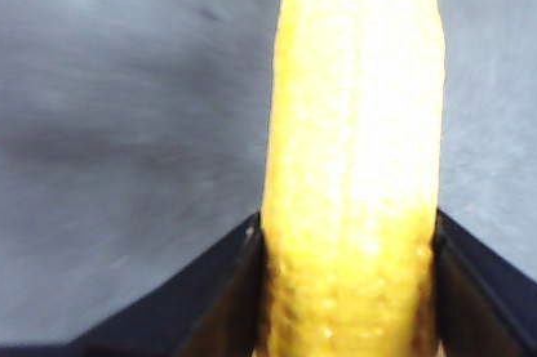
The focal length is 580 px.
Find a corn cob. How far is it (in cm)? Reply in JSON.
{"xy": [356, 151], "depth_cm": 10.6}
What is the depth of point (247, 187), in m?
0.263
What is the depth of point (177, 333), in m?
0.073
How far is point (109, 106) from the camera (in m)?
0.272
